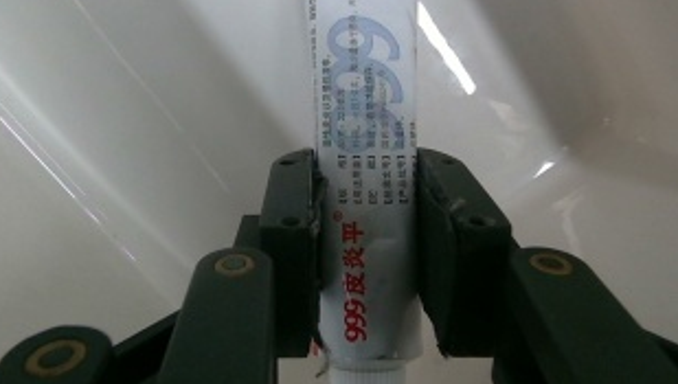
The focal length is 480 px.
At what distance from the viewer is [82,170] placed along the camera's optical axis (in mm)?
144

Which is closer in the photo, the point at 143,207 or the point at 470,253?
the point at 470,253

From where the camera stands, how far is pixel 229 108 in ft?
0.455

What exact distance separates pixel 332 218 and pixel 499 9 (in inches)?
3.23

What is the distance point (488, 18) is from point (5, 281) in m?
0.173

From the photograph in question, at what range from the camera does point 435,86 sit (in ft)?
0.454

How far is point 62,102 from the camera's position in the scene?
0.136 metres

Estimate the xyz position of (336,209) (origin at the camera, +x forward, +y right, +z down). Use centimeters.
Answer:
(9.2, 0.0, 0.3)

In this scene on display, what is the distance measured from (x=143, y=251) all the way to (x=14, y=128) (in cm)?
5.3

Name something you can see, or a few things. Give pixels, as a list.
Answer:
- ointment tube (360, 121)

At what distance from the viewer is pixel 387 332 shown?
0.097 m

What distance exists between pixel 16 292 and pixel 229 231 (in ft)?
0.249

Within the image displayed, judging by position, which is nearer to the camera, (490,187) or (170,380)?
(170,380)

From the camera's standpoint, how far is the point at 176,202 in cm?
14.8

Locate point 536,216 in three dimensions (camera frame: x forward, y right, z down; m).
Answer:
(0.153, 0.063, 0.007)

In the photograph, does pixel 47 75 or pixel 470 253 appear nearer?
pixel 470 253

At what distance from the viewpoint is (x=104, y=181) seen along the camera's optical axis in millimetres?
145

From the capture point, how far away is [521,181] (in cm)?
15.0
